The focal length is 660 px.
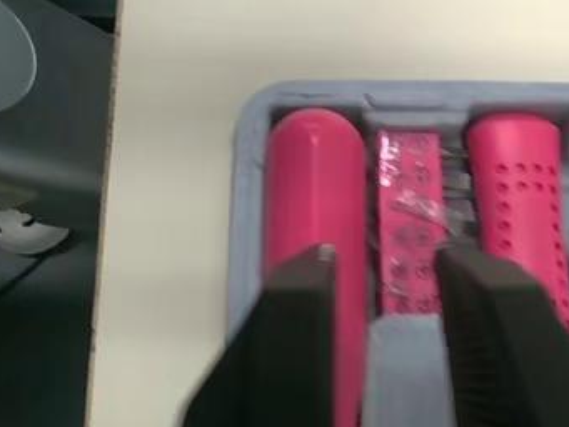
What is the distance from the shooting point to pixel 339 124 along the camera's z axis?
0.156 meters

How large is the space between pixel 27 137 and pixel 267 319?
227 millimetres

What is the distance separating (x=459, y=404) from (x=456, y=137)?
9.1 centimetres

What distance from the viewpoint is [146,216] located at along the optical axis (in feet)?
0.565

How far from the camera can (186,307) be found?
165 mm

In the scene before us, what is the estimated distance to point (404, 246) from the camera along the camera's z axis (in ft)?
0.507

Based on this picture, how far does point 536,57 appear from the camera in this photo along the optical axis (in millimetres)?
175

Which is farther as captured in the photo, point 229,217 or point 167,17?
point 167,17

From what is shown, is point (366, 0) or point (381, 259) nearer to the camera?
point (381, 259)

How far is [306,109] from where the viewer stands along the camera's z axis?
0.159 meters

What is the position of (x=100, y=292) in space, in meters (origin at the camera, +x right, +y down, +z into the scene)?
(-0.046, 0.020, 0.169)

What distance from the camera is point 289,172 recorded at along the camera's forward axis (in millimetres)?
153

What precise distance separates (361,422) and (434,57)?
0.323 feet

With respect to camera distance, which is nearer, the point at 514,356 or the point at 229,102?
the point at 514,356

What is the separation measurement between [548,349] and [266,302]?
0.032m

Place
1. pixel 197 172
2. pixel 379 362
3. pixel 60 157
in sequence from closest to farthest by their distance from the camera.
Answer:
1. pixel 379 362
2. pixel 197 172
3. pixel 60 157

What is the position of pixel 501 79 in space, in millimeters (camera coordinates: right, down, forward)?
(59, -37, 175)

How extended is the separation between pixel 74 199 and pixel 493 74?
199 mm

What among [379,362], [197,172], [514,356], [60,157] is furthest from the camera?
[60,157]

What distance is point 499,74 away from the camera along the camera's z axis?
17.5 centimetres

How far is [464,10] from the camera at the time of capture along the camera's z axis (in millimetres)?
181

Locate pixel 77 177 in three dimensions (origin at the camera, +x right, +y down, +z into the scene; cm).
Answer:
(-9.0, -1.6, 29.4)

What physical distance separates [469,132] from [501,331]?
0.100 m
